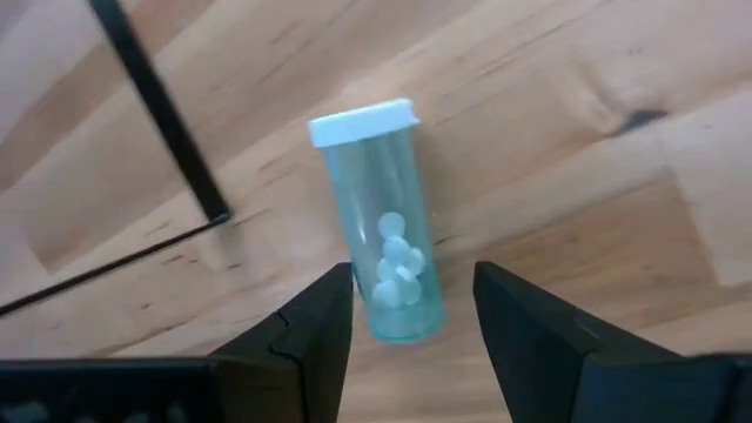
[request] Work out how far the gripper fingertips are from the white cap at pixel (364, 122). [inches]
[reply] 2
